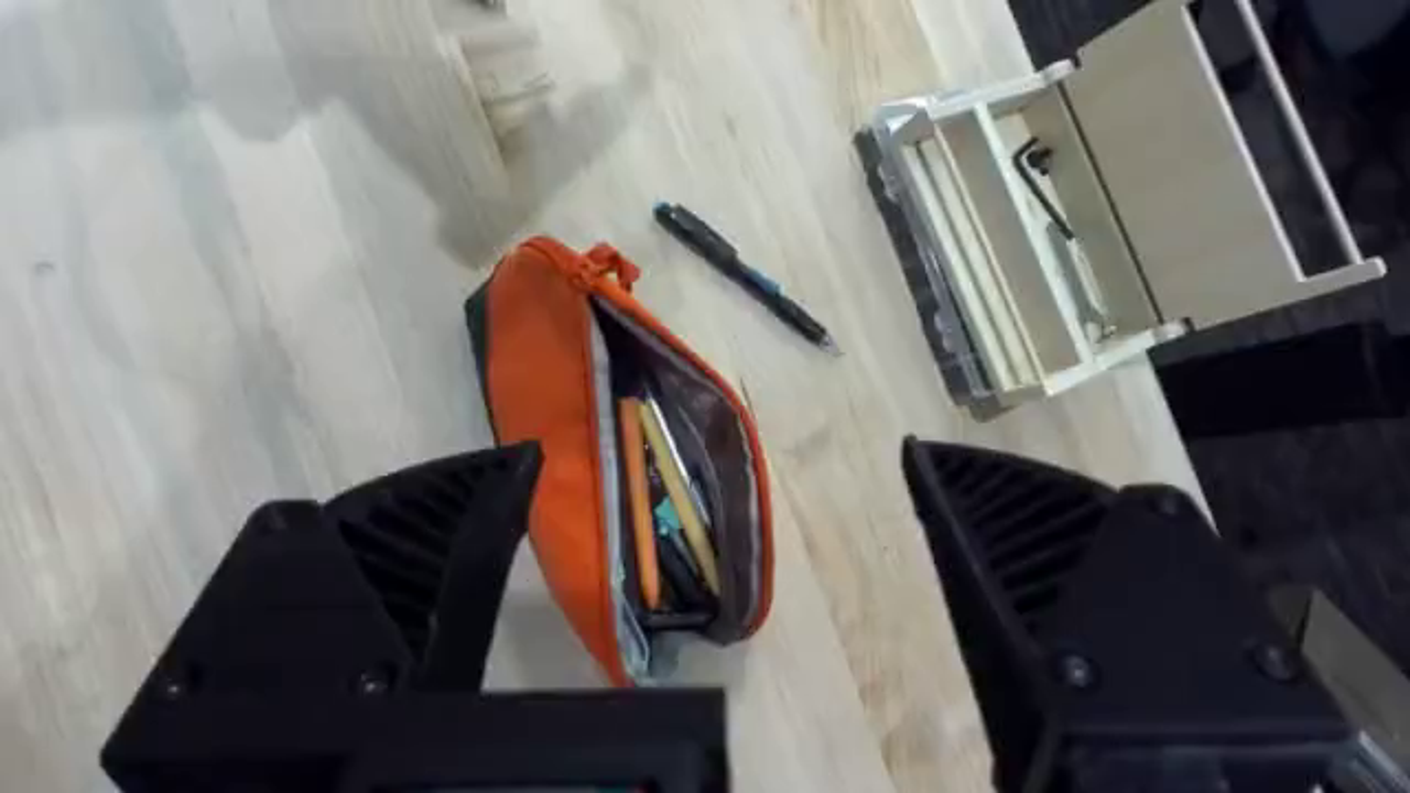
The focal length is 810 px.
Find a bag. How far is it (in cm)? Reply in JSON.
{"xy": [589, 375], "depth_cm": 36.6}
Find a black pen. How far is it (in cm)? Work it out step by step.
Pixel: (677, 219)
Endpoints: (659, 206), (832, 339)
Span in pixels = sqrt((832 - 659)^2 + (339 - 206)^2) = 218 px
Real span: about 13.2 cm
Depth = focal length * real span / span in pixels = 810 * 13.2 / 218 = 49.0 cm
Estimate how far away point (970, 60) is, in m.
0.58
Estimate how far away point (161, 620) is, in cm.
36.8
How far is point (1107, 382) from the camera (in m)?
0.58
